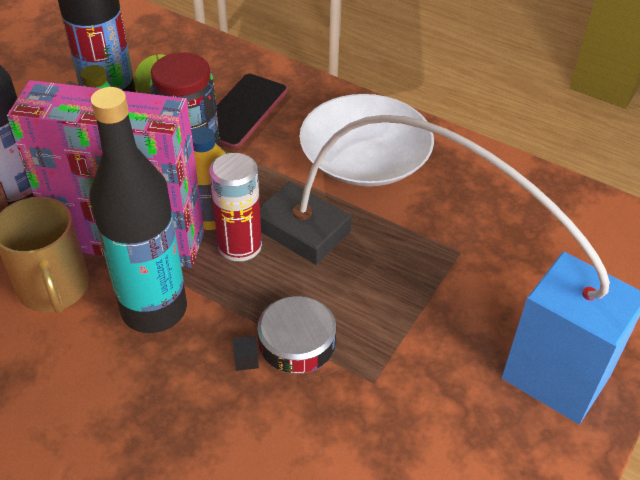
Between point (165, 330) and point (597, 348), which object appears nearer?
point (597, 348)

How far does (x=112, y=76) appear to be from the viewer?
1.147 metres

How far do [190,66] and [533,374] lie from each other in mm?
536

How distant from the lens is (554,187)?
111.1 centimetres

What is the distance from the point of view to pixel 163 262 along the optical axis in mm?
875

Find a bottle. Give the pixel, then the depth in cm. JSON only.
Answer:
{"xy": [135, 223], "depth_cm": 81.6}

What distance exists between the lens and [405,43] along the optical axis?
2836mm

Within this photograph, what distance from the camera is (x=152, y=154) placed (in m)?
0.880

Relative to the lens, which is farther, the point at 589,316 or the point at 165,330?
the point at 165,330

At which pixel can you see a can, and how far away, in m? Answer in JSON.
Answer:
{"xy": [236, 206], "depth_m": 0.943}

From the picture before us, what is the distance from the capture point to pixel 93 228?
98.5cm

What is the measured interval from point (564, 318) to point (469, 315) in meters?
0.188

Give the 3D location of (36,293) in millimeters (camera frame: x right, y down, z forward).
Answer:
(-314, 59, 940)

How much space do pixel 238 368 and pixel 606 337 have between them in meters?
0.378

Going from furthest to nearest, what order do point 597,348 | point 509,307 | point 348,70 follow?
1. point 348,70
2. point 509,307
3. point 597,348

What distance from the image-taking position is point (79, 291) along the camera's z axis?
3.190 ft

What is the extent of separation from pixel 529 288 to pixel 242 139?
1.412 feet

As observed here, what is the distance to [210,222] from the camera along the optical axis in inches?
41.02

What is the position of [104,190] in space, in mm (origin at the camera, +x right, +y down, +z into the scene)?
(-203, -47, 801)
